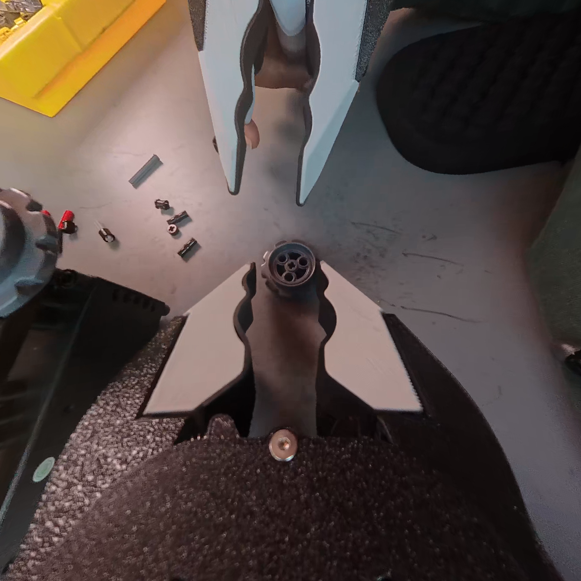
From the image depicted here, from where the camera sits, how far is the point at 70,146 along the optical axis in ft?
0.71

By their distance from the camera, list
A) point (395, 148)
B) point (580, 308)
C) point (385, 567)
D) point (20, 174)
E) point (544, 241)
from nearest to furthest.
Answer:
1. point (385, 567)
2. point (580, 308)
3. point (544, 241)
4. point (395, 148)
5. point (20, 174)

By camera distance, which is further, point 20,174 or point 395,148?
point 20,174

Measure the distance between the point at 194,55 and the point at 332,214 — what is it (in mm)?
225

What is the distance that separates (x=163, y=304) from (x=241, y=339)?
8.6cm

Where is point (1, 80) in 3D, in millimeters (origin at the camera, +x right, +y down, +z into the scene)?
(-236, -171, 199)

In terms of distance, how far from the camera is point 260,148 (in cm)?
20.0

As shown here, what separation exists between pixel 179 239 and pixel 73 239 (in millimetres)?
85

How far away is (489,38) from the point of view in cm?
18.8

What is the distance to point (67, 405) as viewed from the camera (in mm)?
93

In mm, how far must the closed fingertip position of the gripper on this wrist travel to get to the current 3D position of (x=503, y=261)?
137

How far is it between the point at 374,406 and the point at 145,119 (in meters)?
0.28

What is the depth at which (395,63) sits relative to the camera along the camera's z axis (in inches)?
7.56

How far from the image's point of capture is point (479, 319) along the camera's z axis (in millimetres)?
147

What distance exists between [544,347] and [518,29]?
0.24 metres

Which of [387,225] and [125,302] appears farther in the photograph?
[387,225]

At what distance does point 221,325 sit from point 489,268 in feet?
0.55

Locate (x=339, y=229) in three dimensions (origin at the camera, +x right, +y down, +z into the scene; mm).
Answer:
(35, -43, 173)

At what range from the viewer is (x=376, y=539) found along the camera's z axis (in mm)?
40

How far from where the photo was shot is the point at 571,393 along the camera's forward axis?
0.432ft

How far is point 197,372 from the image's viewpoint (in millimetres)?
72

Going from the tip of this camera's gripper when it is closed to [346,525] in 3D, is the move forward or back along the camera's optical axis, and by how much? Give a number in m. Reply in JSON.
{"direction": "back", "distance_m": 0.111}

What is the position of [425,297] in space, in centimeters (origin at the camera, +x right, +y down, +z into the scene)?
(8.5, 0.4, 15.4)

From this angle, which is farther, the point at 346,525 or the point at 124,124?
the point at 124,124

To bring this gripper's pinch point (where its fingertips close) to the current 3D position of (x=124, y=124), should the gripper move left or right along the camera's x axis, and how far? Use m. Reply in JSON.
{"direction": "left", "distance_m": 0.150}

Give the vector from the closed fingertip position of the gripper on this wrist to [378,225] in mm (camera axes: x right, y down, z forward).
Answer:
(62, -31, 19)

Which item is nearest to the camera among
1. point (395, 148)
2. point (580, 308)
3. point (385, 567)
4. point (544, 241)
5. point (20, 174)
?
point (385, 567)
